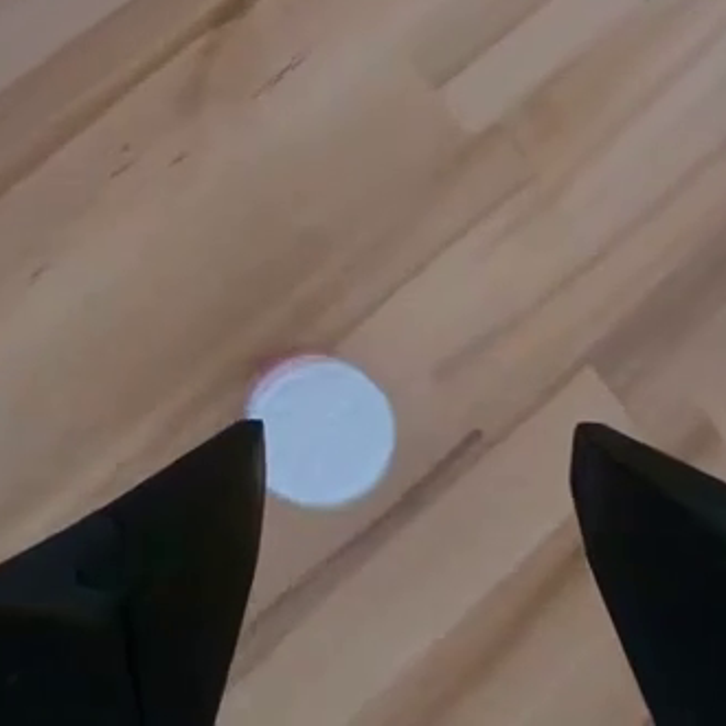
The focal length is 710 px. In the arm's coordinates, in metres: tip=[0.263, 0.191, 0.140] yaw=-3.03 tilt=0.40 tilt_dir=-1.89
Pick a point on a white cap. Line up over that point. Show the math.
White cap: pixel (323, 430)
Going straight down, the gripper lands at: (355, 415)
Gap right in the image ~ -0.009 m
Gap up in the image ~ -0.004 m
Image right, in the arm's axes = (cos(yaw), sin(yaw)) = (cos(-3.03), sin(-3.03)) = (-0.994, -0.111)
Image up, in the arm's axes = (-sin(yaw), cos(yaw)) = (0.111, -0.994)
Move = gap right * image right + gap up * image up = -0.009 * (-0.994, -0.111) + (-0.004) * (0.111, -0.994) = (0.009, 0.005) m
Goal = tip + move = (0.263, 0.191) + (0.009, 0.005) = (0.272, 0.196) m
Distance to move = sqrt(0.009**2 + 0.005**2) = 0.010 m
Lined up already (within 0.02 m)? 0.010 < 0.02, so yes
